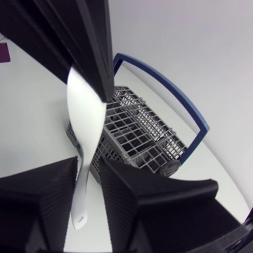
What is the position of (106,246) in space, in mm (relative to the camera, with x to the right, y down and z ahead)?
(-21, 211, 223)

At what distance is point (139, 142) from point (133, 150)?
2.4 centimetres

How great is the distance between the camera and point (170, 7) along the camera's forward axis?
56.0 centimetres

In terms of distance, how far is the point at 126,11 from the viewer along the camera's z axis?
2.345ft

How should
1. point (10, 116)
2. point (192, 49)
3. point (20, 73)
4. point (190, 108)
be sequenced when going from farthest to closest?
point (192, 49) → point (20, 73) → point (10, 116) → point (190, 108)

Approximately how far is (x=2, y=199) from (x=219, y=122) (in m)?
0.689

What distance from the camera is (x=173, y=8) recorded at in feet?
1.814

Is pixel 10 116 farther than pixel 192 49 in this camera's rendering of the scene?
No

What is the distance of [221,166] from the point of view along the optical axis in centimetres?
56.5

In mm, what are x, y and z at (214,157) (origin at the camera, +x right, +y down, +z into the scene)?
(375, 130, 587)

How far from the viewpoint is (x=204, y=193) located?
0.153ft

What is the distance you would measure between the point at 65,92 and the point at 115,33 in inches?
22.84

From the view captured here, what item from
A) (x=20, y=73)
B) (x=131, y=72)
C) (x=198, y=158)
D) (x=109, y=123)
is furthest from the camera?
(x=131, y=72)

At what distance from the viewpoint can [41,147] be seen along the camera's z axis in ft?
0.985

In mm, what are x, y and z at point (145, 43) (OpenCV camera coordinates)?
(112, -401, 714)

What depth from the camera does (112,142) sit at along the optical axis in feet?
0.792

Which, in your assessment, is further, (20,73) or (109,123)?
(20,73)

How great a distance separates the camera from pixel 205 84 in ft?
1.908

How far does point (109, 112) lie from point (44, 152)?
0.522 ft

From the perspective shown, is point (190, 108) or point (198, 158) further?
point (198, 158)

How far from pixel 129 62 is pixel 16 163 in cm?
28.5

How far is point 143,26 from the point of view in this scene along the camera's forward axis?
688 millimetres

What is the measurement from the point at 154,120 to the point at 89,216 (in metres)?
0.225
